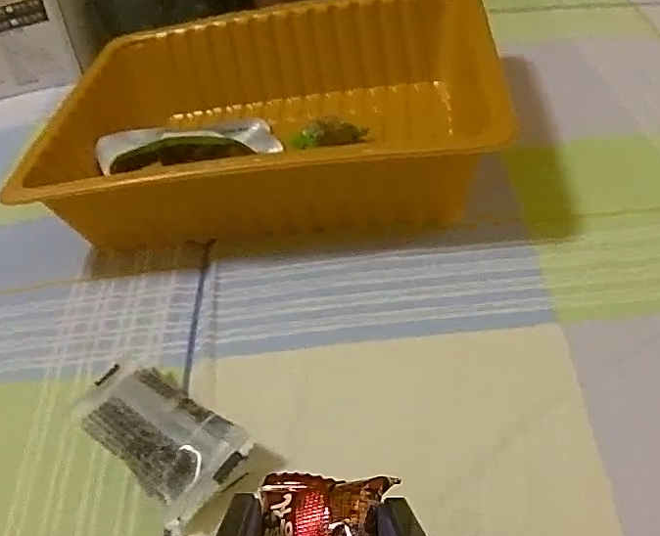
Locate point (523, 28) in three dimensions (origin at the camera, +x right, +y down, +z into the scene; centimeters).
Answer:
(15.6, -19.7, 56.0)

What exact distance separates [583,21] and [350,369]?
398 mm

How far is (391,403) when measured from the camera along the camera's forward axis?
304 mm

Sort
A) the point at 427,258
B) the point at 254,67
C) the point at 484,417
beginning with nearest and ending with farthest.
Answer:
1. the point at 484,417
2. the point at 427,258
3. the point at 254,67

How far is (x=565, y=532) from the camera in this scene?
0.800ft

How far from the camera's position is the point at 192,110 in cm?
53.4

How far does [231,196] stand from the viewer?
37.2 centimetres

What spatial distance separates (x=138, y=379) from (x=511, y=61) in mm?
364

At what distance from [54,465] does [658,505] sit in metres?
0.26

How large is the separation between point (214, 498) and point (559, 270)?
19.5 cm

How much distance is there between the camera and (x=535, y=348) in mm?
313

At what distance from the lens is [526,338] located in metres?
0.32

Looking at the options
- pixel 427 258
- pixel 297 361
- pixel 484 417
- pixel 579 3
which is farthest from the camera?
pixel 579 3

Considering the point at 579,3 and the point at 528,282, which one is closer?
the point at 528,282

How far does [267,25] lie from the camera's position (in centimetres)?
49.9

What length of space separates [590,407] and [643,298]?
0.07 m

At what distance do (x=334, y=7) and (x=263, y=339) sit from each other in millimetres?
261

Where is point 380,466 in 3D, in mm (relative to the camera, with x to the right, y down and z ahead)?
(20, 78, 281)

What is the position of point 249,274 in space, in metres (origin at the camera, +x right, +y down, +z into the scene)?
(-0.042, 0.003, 0.383)

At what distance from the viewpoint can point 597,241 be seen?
0.36 m

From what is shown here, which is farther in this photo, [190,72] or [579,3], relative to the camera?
[579,3]

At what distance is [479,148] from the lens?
325 millimetres
